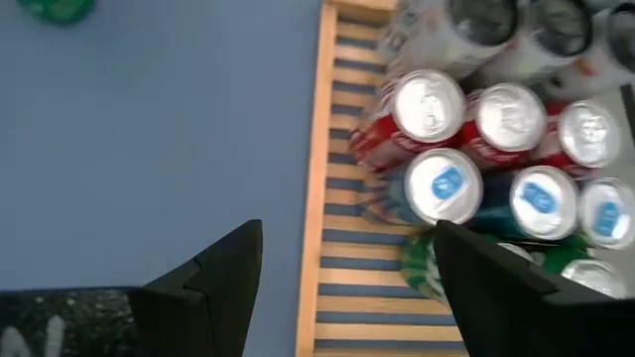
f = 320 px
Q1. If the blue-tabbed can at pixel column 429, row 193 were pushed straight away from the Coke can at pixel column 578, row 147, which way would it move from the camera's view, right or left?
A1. left

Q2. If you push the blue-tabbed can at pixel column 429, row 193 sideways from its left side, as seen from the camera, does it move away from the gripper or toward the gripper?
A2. away from the gripper

